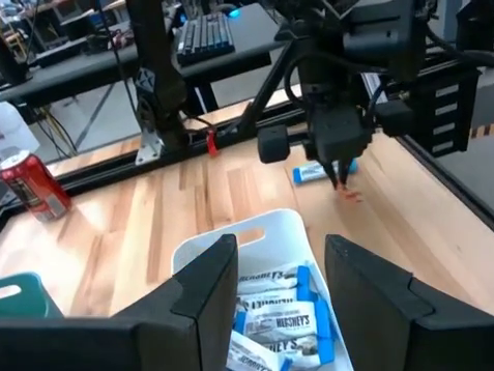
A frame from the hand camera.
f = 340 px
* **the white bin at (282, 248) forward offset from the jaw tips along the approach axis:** 23 centimeters
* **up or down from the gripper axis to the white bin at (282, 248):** down
